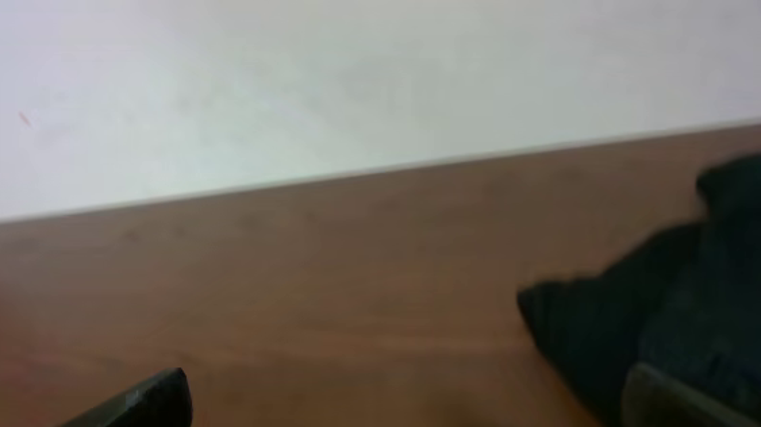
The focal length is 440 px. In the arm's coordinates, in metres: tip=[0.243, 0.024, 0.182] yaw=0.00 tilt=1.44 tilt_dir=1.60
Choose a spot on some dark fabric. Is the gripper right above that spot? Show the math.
Dark fabric: pixel (714, 304)
Where the gripper would land: below the picture
Error right in the picture ~ 0.184 m
Error up in the picture ~ 0.173 m
Picture right, in the arm's axes = (cos(yaw), sin(yaw)) = (cos(0.00), sin(0.00)) = (1.000, 0.000)
Picture up, in the arm's axes = (-sin(yaw), cos(yaw)) = (0.000, 1.000)
Move = error right * picture right + error up * picture up = 0.184 * (1.000, 0.000) + 0.173 * (0.000, 1.000) = (0.184, 0.173) m
New position = tip + move = (0.243, 0.024) + (0.184, 0.173) = (0.427, 0.197) m
Length of the move = sqrt(0.184**2 + 0.173**2) = 0.253 m
Lined up (within 0.02 m)? 0.253 >= 0.02, so no
